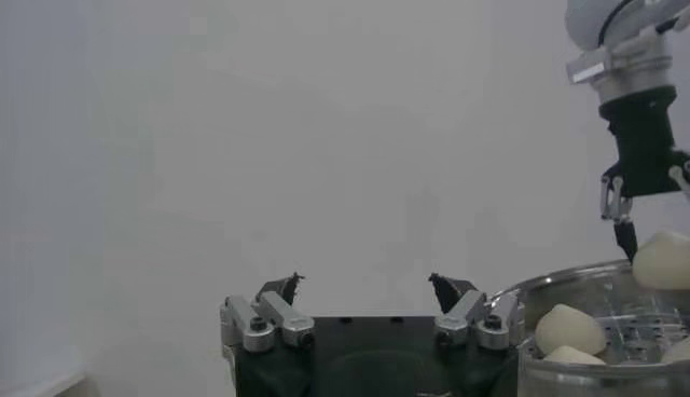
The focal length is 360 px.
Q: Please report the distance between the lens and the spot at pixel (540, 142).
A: ~69.2 centimeters
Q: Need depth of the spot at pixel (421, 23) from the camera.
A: ~69.6 centimeters
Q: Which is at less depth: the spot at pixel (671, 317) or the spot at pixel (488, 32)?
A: the spot at pixel (671, 317)
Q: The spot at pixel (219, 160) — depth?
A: ~67.3 centimeters
